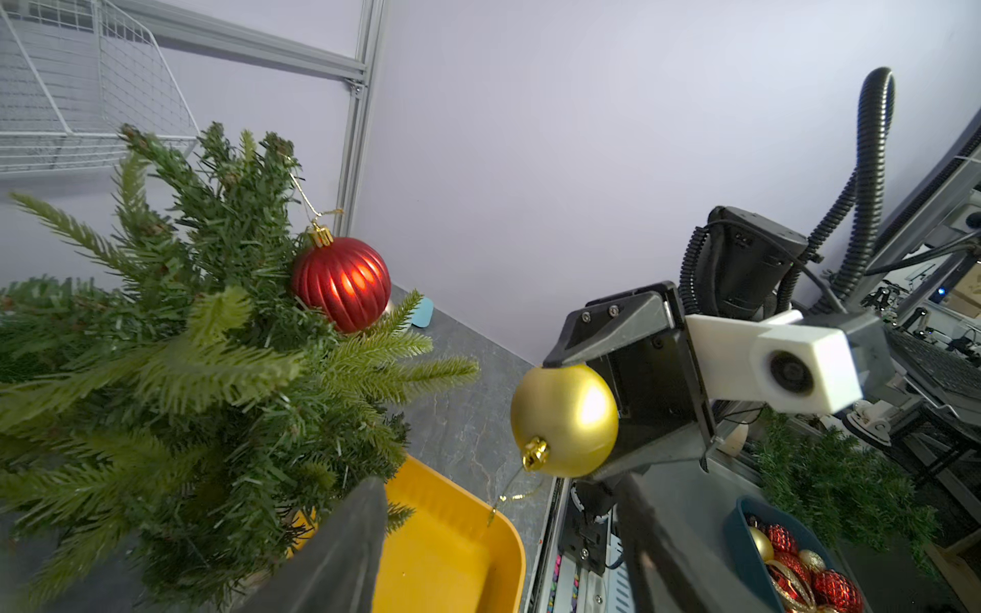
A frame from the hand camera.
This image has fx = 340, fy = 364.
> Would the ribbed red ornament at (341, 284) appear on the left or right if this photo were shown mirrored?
Right
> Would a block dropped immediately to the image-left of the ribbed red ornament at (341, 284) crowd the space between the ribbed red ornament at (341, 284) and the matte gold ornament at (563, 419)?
No
